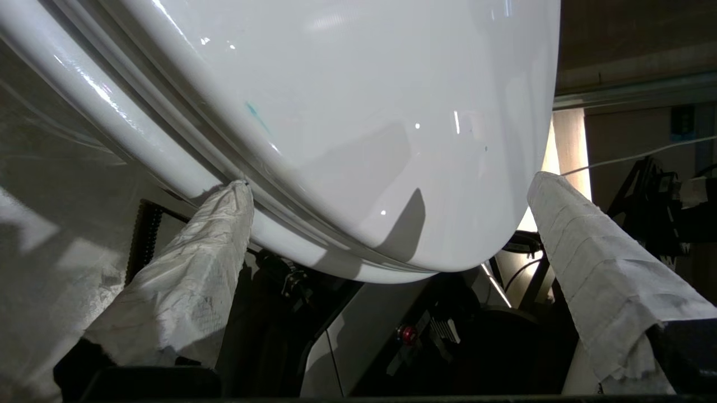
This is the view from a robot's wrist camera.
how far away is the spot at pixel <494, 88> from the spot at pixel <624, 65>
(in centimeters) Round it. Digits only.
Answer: 103
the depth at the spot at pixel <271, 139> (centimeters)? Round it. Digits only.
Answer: 11
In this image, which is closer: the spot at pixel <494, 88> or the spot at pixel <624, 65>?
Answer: spot at pixel <494, 88>
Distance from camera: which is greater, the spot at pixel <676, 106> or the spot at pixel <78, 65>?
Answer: spot at pixel <676, 106>
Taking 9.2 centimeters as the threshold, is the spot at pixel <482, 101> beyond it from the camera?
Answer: Yes
